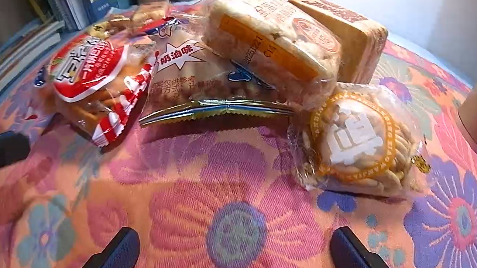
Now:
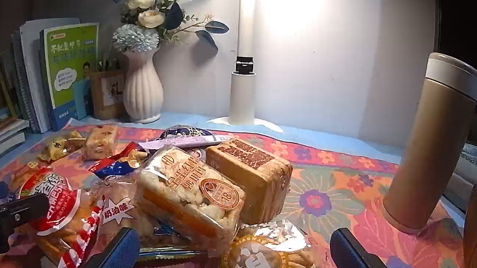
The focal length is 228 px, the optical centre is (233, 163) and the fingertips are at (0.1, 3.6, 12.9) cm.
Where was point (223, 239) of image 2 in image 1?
[324, 85]
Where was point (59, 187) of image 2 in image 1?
[101, 45]
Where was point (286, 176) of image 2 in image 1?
[382, 40]
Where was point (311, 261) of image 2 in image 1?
[411, 139]
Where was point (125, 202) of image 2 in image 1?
[189, 44]
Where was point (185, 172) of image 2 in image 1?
[273, 7]
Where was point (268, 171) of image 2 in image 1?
[366, 27]
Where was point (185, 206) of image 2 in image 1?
[277, 39]
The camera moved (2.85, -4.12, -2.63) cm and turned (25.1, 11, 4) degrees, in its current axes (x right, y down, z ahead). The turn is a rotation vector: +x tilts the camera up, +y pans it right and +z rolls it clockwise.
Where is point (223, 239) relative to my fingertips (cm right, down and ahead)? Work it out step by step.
In image 1: (324, 85)
Lens distortion: too large to triangulate
Depth ≈ 14.1 cm
Right of the camera ≈ -0.6 cm
Down from the camera ≈ 4.9 cm
From the fingertips = (right, down, depth) - fingertips = (-0.6, 4.9, 14.1) - (0.1, 3.6, 12.9) = (-0.7, 1.3, 1.2) cm
If I closed now, would that point be between the fingertips? maybe
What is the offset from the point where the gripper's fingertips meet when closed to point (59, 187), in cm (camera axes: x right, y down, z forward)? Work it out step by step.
In image 1: (101, 45)
Lens distortion: too large to triangulate
Depth ≈ 15.6 cm
Right of the camera ≈ -15.2 cm
Down from the camera ≈ 2.1 cm
From the fingertips = (right, down, depth) - fingertips = (-15.2, 2.1, 15.6) - (0.1, 3.6, 12.9) = (-15.3, -1.5, 2.7) cm
If I closed now, would that point be between the fingertips? no
